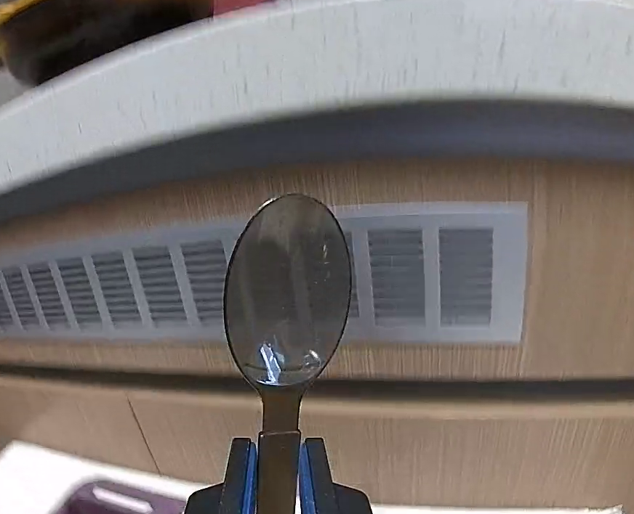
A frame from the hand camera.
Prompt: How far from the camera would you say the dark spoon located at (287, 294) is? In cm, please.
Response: Roughly 10.8 cm from the viewpoint.

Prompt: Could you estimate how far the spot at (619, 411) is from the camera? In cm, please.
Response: I'd say 23.8 cm.

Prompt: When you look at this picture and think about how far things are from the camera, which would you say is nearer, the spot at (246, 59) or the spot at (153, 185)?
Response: The nearer one is the spot at (246, 59).

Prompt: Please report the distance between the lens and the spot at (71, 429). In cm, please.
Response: I'd estimate 36.7 cm.

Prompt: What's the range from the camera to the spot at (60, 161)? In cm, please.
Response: Close to 23.8 cm.

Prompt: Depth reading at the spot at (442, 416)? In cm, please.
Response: Roughly 26.9 cm.

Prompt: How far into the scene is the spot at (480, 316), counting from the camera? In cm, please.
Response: Its depth is about 24.0 cm.

